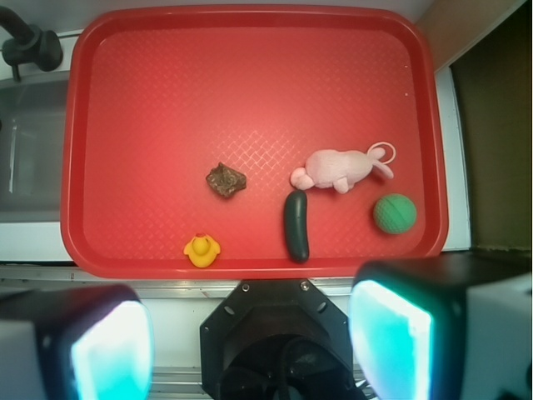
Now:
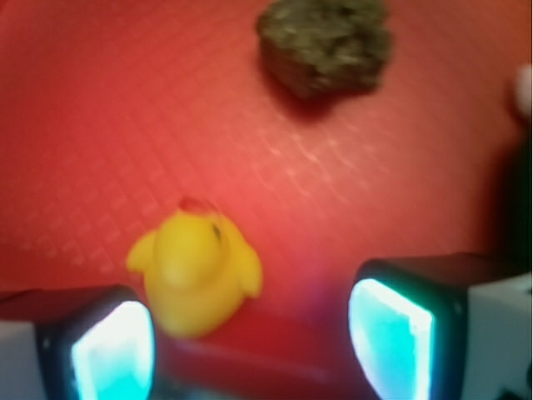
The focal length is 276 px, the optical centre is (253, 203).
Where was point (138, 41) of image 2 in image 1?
[164, 180]
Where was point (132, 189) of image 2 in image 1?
[175, 231]
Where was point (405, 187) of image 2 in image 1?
[258, 216]
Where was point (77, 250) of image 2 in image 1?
[161, 254]
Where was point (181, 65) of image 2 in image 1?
[182, 187]
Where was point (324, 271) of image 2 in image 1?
[238, 245]
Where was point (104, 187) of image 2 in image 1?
[166, 232]
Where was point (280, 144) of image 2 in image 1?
[219, 209]
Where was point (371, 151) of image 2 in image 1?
[246, 207]
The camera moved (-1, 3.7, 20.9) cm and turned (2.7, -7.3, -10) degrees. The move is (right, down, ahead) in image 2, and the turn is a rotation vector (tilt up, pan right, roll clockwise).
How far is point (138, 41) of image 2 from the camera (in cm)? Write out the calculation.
Same point in image 1: (164, 180)
Lens distortion: too large to triangulate
Estimated depth ≈ 10.0 cm
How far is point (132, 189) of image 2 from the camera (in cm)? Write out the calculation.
Same point in image 1: (175, 231)
Lens distortion: small
Without the rotation = (175, 231) rotated by (-2.7, 7.3, 10) degrees = (207, 233)
Shift in x = 207 - 132 = 75 px
Pixels from centre = 207 - 253 = -46 px
Depth = (focal length · move right - pixels from centre · move ahead) / shift = (276 · (-1) - (-46) · 20.9) / 75 = (-276 - (-961.4)) / 75 = 685.4 / 75 = 9.1 cm
